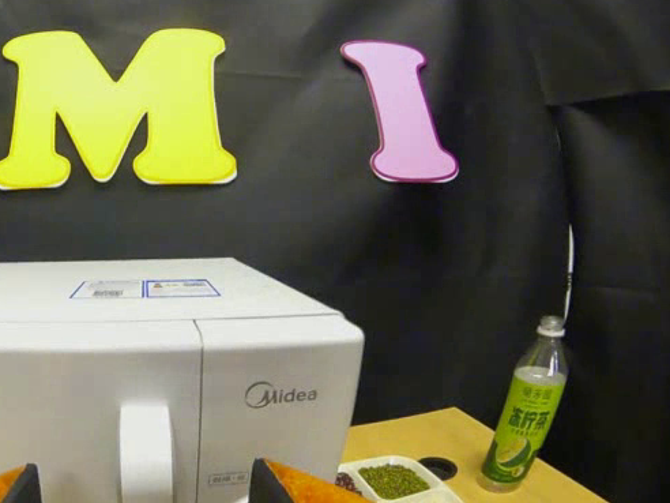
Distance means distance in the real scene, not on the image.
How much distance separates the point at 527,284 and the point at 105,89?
82.4 centimetres

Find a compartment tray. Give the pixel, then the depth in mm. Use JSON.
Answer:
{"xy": [399, 485], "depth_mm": 384}

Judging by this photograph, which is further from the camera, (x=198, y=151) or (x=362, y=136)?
(x=362, y=136)

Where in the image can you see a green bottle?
[522, 415]

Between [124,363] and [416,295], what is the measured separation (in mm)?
614

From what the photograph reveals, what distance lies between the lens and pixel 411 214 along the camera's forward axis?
2.330 feet

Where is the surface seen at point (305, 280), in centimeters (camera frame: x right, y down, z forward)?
(-4.2, 4.7, 63.5)

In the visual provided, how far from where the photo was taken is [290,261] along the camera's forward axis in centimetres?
62.6

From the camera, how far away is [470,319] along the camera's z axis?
765 mm

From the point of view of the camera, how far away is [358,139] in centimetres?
68.1

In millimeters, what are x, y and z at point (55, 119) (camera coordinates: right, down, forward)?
(-361, -219, 480)

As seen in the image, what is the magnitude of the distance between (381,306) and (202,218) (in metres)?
0.317

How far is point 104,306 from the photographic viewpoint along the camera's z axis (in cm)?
17.7

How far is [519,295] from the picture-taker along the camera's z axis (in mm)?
806

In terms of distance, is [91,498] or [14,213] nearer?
[91,498]

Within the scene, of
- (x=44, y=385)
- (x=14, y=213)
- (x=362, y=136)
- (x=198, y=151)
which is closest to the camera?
(x=44, y=385)

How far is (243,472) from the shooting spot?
0.169 m

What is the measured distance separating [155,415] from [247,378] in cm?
3.9

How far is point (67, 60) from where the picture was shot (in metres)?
0.488
